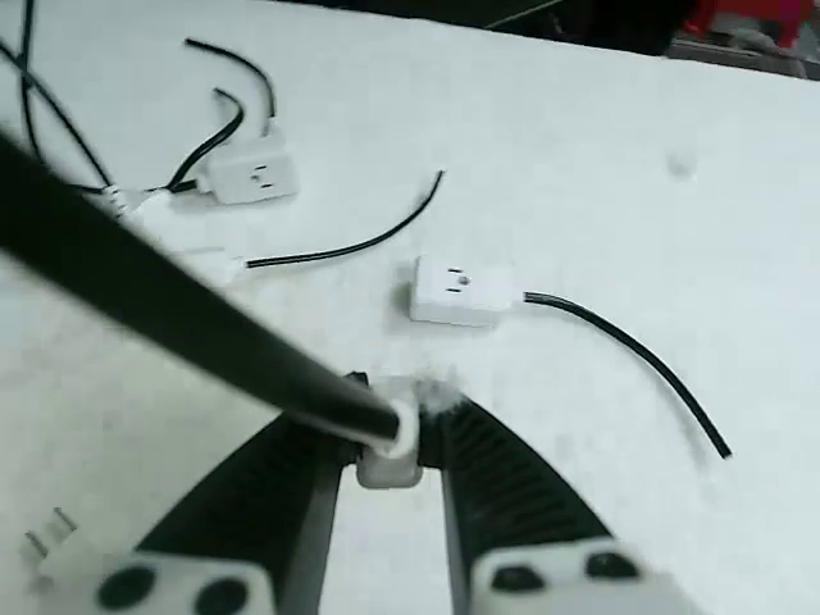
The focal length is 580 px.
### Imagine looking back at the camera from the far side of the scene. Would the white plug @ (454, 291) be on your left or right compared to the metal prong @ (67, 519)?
left

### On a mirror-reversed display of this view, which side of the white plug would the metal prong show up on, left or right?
right

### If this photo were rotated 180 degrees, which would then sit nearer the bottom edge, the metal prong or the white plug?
the white plug

